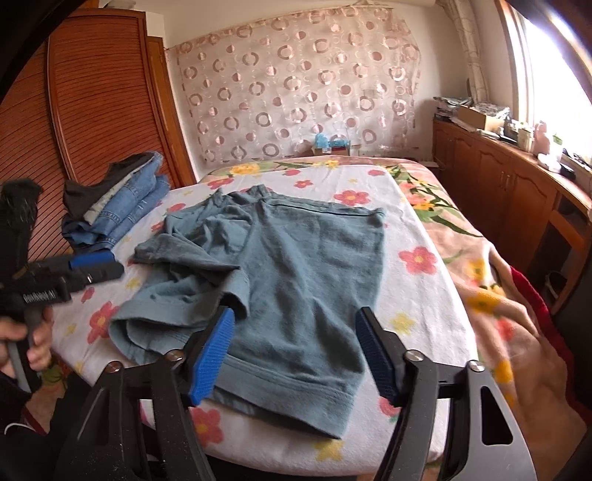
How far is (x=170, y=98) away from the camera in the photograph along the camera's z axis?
1546 mm

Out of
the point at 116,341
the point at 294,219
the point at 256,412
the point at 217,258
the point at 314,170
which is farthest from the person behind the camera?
the point at 314,170

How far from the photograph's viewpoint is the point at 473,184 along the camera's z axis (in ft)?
3.799

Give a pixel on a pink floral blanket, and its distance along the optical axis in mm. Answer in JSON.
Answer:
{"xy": [481, 278], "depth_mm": 436}

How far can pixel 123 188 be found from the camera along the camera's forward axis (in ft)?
1.177

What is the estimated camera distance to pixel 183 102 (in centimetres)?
170.1

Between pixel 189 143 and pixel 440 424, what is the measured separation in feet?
8.356

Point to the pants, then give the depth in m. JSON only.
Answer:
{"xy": [296, 278], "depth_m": 0.222}

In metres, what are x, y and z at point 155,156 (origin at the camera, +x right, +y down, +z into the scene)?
(-0.324, -0.229, 0.434)

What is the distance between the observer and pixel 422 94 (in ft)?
4.582

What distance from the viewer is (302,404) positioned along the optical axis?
0.127 meters

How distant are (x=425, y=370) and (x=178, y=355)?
91 mm

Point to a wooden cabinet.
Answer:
(518, 192)

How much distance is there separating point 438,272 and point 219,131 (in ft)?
7.364

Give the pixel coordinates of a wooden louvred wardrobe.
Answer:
(92,111)

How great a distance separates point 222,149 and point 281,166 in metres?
1.056

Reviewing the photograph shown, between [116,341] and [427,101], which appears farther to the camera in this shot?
[427,101]

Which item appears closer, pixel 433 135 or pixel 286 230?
pixel 286 230

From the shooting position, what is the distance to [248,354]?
0.166 meters

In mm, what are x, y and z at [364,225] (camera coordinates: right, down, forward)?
(89, -36, 280)

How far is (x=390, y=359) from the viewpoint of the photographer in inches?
2.89
